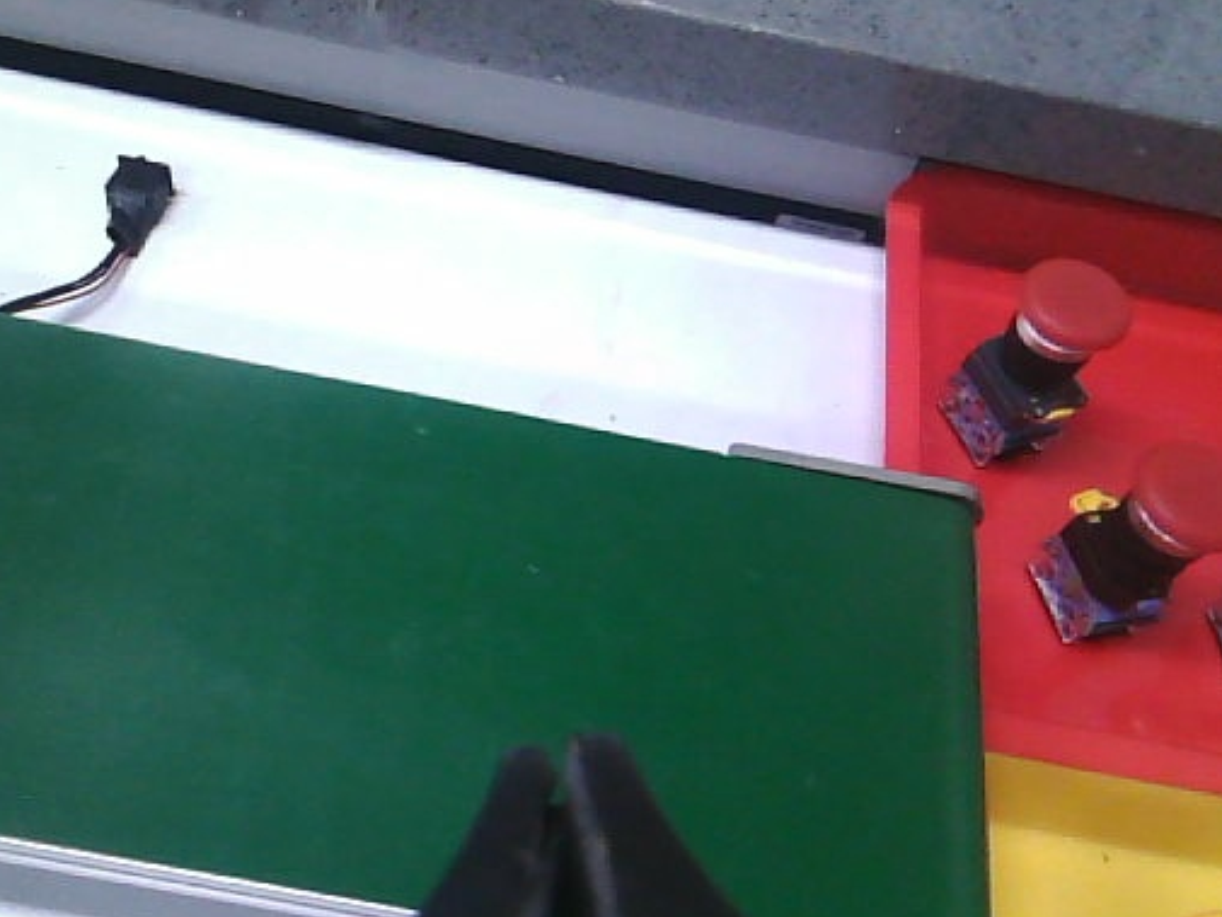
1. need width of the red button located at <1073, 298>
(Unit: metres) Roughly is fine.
Approx. 0.04m
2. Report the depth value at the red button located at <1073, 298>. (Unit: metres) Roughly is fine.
Approx. 0.39m
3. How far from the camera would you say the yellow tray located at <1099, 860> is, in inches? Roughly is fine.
Approx. 15in
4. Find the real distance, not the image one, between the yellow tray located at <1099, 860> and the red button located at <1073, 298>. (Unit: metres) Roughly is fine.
Approx. 0.18m
